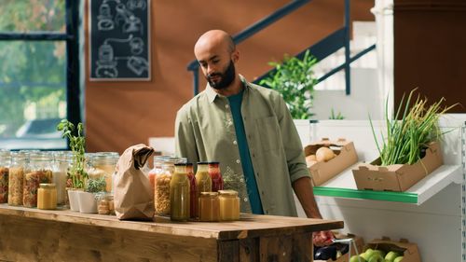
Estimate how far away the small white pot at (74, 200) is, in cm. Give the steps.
Endpoints: (74, 189), (73, 211)
True size ~ 8.0 cm
Apparent size = sqrt((74 - 73)**2 + (211 - 189)**2) = 22 px
Focal length ~ 900 px
Distance from the camera = focal length * true size / apparent size = 900 * 8.0 / 22 = 327.3 cm
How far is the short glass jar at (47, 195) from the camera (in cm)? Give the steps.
Endpoints: (47, 183), (47, 209)
True size ~ 9.9 cm
Apparent size = 209 - 183 = 26 px
Distance from the camera = focal length * true size / apparent size = 900 * 9.9 / 26 = 342.7 cm
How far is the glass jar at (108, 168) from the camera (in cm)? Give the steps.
Endpoints: (116, 152), (106, 191)
True size ~ 14.9 cm
Apparent size = sqrt((116 - 106)**2 + (191 - 152)**2) = 40 px
Distance from the camera = focal length * true size / apparent size = 900 * 14.9 / 40 = 335.2 cm
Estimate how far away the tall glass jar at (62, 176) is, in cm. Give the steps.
Endpoints: (62, 151), (59, 207)
True size ~ 21.5 cm
Apparent size = sqrt((62 - 59)**2 + (207 - 151)**2) = 56 px
Distance from the camera = focal length * true size / apparent size = 900 * 21.5 / 56 = 345.5 cm
